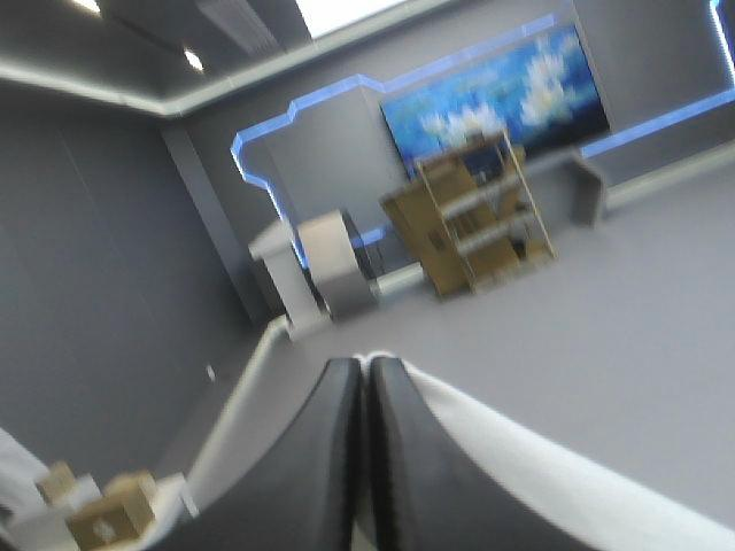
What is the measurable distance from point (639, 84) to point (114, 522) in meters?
4.974

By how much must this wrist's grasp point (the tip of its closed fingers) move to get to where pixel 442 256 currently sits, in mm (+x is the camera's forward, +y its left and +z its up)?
(4533, -654, -45)

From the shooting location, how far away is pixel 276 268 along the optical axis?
18.224ft

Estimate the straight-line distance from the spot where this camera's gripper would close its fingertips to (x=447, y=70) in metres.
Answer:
5.200

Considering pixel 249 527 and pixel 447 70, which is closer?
pixel 249 527

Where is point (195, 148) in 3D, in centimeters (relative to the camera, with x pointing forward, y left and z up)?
(570.4, 167.1, 99.0)

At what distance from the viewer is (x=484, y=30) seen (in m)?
4.912

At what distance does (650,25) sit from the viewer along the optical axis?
4.784 meters

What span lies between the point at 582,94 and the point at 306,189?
2655mm

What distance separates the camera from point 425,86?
5.080 meters

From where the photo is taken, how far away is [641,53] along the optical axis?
4840mm

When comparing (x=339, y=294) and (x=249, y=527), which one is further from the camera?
(x=339, y=294)

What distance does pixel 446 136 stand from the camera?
512.4 centimetres

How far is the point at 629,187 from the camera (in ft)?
16.451

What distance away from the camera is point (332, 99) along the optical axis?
5389 mm

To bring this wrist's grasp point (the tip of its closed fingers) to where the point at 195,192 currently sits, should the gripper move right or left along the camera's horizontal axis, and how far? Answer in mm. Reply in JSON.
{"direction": "left", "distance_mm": 1686}

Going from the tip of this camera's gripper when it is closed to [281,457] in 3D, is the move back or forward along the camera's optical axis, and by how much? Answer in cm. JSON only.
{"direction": "back", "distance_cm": 4.0}

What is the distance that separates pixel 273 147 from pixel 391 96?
126.7cm

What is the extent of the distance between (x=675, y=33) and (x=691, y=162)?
3.548 ft

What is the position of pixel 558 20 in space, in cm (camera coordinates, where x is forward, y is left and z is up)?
(475.7, -162.6, 189.1)

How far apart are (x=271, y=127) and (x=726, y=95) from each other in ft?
13.125

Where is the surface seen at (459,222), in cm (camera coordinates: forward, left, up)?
(461.7, -79.1, 20.6)

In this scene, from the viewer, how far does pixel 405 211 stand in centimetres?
461.1

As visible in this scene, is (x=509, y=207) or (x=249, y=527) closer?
(x=249, y=527)

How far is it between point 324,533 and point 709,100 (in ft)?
18.757
